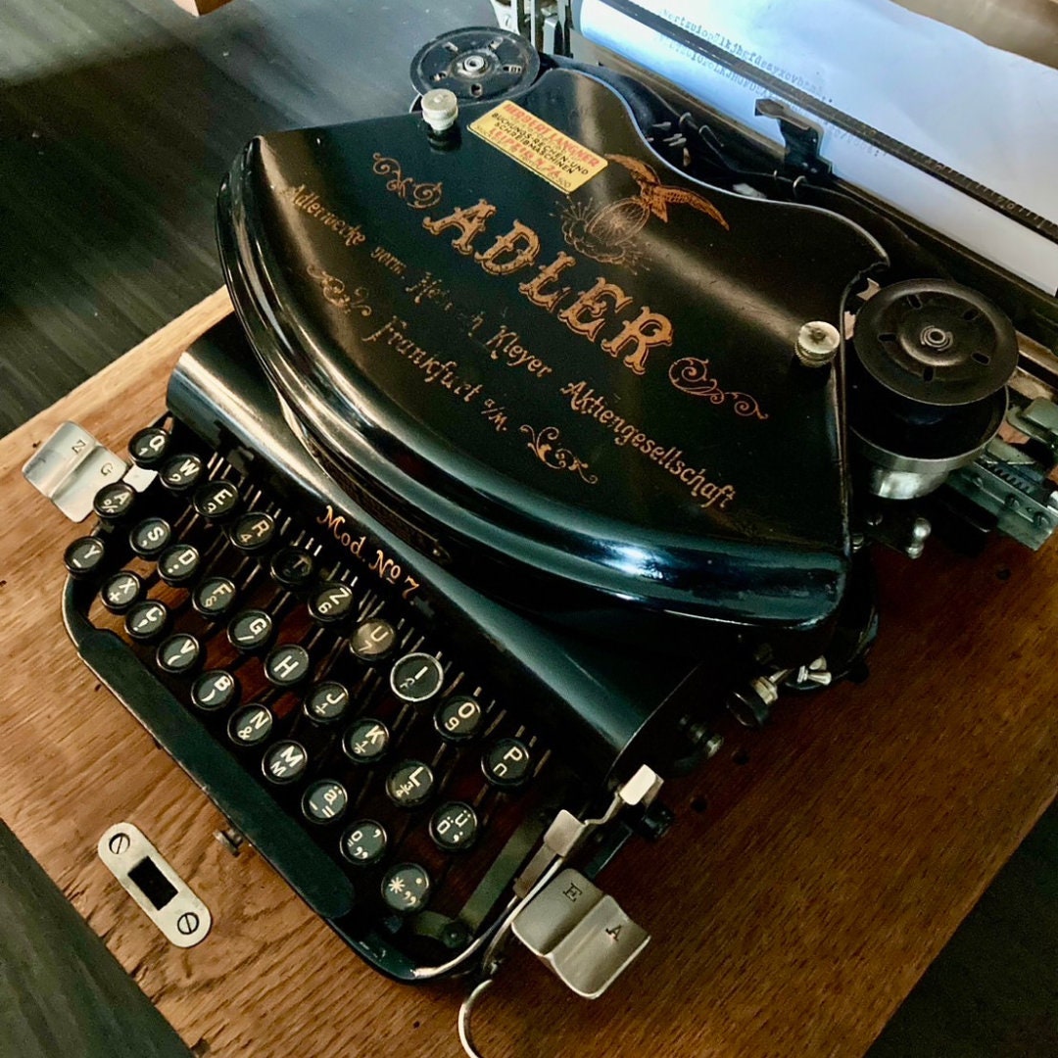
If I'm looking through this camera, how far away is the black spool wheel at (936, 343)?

It's about 0.482 metres away.

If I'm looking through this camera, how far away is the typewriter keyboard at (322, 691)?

It's about 0.559 metres away.

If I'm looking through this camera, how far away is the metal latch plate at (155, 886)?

It's about 0.578 metres away.

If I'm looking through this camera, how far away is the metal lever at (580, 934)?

It's about 0.514 metres away.

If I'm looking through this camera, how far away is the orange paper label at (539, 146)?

It's about 0.563 metres away.

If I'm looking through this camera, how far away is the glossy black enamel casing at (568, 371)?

It's about 0.513 metres away.

